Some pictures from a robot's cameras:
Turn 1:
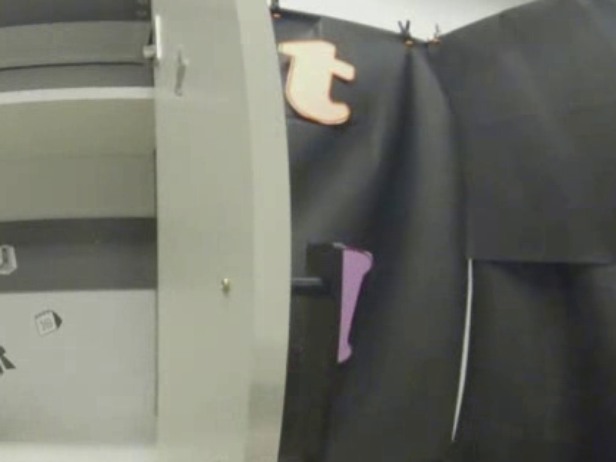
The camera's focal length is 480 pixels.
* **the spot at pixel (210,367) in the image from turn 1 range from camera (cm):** 23
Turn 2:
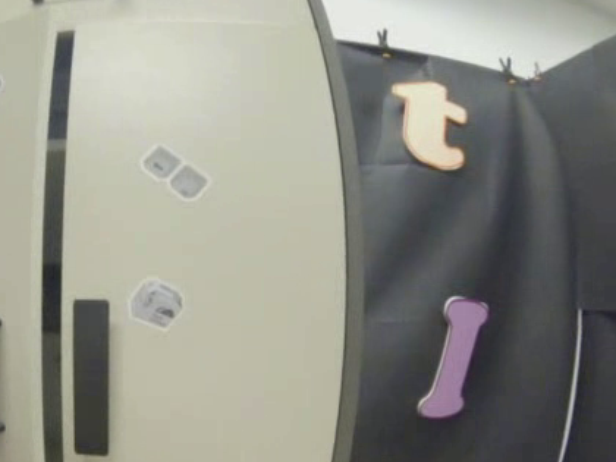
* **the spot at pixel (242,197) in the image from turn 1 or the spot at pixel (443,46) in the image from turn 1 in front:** spot at pixel (242,197) in the image from turn 1
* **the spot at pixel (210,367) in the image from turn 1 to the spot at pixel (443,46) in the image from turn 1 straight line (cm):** 125
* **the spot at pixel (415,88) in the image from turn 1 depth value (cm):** 118
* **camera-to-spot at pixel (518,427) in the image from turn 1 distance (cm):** 95
